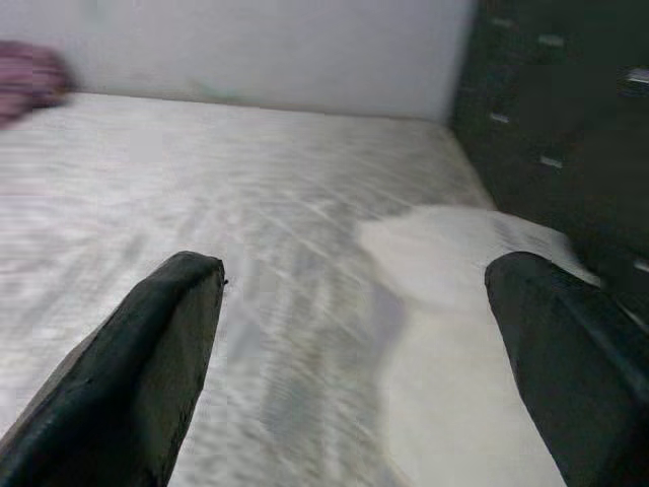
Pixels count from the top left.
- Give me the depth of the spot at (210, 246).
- 73.1 centimeters
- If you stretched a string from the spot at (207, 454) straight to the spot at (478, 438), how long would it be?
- 28.4 centimeters
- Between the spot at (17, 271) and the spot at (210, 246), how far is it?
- 29.6 centimeters
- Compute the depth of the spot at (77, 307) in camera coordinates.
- 59.7 centimeters
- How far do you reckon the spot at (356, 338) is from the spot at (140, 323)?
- 54.2 centimeters
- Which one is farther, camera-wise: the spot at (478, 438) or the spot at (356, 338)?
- the spot at (356, 338)
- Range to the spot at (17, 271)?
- 65.5 centimeters
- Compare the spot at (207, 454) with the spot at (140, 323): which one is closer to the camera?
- the spot at (140, 323)
